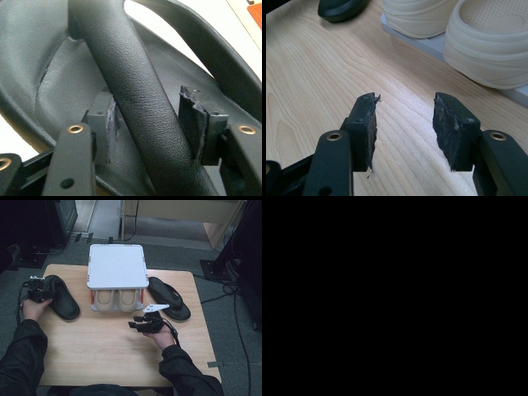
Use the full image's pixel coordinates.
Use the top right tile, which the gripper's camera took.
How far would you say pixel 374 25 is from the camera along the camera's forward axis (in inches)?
10.76

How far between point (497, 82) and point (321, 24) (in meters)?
0.296

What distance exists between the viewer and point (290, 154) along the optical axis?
0.178 metres

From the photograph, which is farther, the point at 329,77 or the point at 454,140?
the point at 329,77

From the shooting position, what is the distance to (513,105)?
0.525 feet

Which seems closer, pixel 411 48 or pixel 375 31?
pixel 411 48

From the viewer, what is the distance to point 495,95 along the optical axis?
169 millimetres

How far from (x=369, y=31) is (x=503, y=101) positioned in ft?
0.664

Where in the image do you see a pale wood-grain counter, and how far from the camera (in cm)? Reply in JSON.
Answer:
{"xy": [300, 81], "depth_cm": 23.7}

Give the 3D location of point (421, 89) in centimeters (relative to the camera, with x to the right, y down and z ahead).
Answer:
(2.5, -0.9, 19.0)

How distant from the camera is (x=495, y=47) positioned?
0.412 ft

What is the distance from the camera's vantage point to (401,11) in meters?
0.191

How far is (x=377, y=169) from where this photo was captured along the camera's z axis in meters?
0.153

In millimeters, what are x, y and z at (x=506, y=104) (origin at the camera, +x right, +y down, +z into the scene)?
(98, 6, 162)

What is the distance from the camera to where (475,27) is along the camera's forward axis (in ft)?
0.531

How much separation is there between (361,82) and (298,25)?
0.218 meters

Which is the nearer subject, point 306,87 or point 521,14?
point 521,14

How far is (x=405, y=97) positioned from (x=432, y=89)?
0.029m
